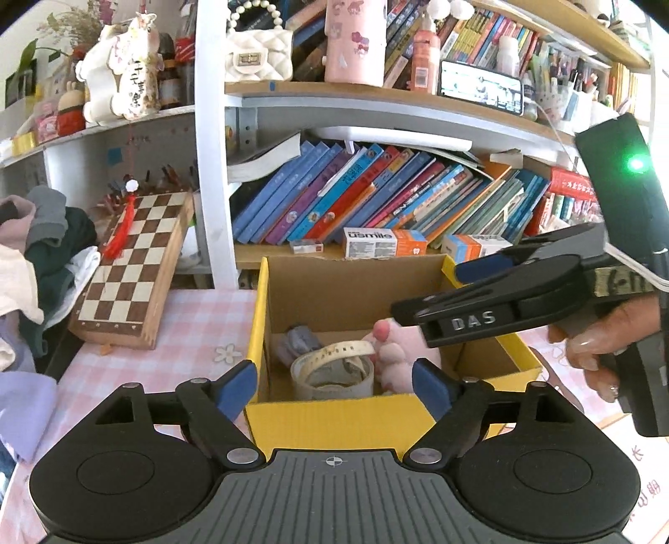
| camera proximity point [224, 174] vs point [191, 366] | point [191, 366] |
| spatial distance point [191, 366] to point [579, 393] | 21 inches |
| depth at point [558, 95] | 14 inches |
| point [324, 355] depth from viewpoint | 11 inches |
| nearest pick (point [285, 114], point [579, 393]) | point [579, 393] |
